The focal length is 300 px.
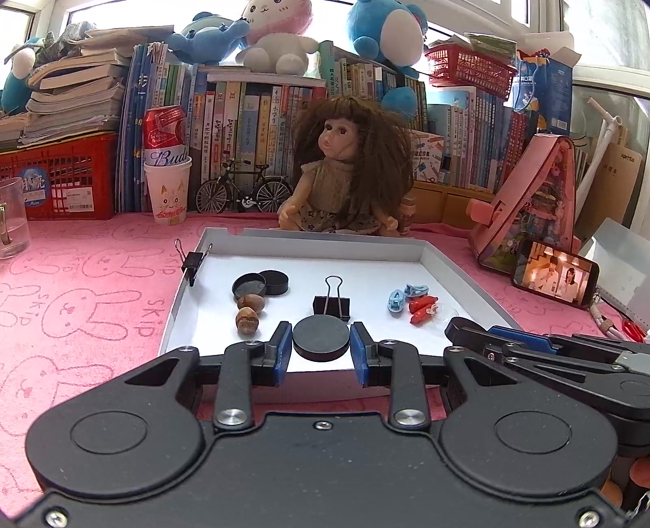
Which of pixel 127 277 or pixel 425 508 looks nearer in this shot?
pixel 425 508

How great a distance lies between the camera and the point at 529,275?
396 mm

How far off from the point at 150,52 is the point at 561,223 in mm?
726

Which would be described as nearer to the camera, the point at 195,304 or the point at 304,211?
the point at 195,304

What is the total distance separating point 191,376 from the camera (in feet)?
0.27

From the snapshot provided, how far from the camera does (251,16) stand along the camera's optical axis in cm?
45.9

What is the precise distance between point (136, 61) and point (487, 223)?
649 millimetres

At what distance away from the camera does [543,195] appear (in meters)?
0.39

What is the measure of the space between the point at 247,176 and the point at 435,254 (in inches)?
13.44

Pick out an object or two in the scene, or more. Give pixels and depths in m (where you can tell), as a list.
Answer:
- black round disc [321, 337]
- red can [164, 132]: 0.363 m
- black binder clip [331, 307]
- pink case [528, 203]: 0.388 m
- model bicycle [244, 189]: 0.514 m
- white shallow tray [309, 238]: 0.382 m

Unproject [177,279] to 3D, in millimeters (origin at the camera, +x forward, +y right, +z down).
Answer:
(301, -157, 24)

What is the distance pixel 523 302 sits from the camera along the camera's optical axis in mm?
363

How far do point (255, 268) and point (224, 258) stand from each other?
1.73 inches

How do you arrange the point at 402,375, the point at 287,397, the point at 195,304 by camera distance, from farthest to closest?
the point at 195,304 > the point at 287,397 > the point at 402,375

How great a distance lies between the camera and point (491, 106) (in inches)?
22.02

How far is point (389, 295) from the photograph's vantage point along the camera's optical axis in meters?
0.34

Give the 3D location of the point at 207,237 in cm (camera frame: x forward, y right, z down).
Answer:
(35.1, -14.1, -2.3)

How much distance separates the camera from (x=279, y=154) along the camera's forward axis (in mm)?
522
